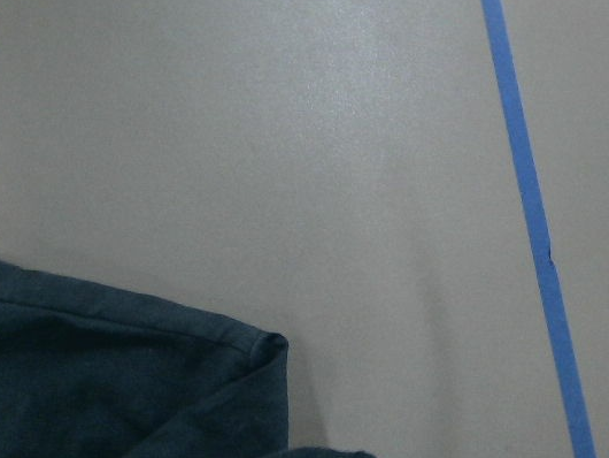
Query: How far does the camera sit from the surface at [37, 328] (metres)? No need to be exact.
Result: 0.23 metres
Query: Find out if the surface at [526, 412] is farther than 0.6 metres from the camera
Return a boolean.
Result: false
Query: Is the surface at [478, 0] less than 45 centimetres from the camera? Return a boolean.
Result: true
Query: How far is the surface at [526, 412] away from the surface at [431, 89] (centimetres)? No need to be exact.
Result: 16 centimetres
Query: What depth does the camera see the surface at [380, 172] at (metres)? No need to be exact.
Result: 0.25 metres
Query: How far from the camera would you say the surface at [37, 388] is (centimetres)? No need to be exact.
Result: 23 centimetres
